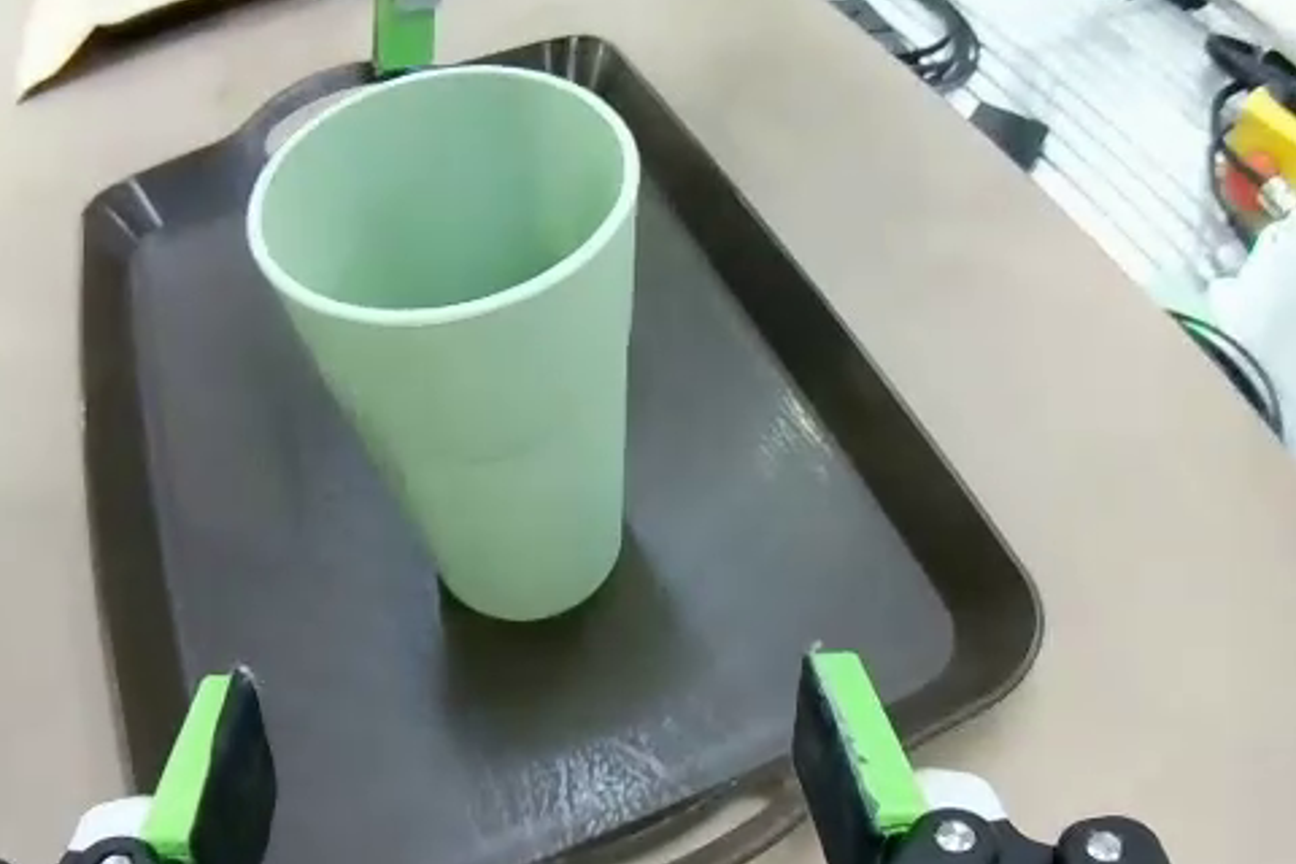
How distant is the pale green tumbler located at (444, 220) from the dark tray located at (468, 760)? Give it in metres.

0.165m.

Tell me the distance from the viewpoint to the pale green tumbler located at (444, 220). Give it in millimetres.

263mm.

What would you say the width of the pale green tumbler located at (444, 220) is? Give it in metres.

0.075m.

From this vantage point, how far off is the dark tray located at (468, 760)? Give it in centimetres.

29.3cm.

